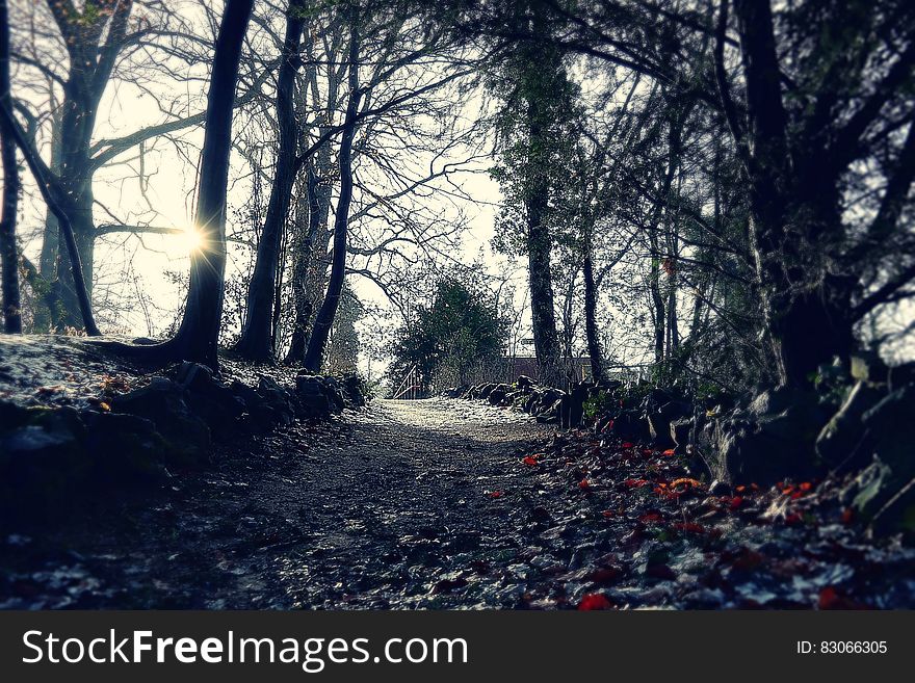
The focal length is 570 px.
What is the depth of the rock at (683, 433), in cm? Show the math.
Opposite edges: (681, 418), (681, 450)
Real size ~ 25.1 cm
Apparent size = 450 - 418 = 32 px
Distance = focal length * real size / apparent size = 570 * 25.1 / 32 = 447.1 cm
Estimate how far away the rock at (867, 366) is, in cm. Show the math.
Opposite edges: (850, 369), (889, 369)
Real size ~ 17.9 cm
Apparent size = 889 - 850 = 39 px
Distance = focal length * real size / apparent size = 570 * 17.9 / 39 = 261.6 cm
